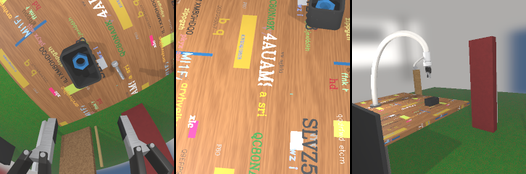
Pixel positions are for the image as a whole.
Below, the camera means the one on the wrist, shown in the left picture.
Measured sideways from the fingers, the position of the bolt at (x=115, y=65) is 9.4 cm right.
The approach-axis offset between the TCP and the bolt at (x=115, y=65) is 20.1 cm.
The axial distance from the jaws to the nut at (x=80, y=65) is 20.3 cm.
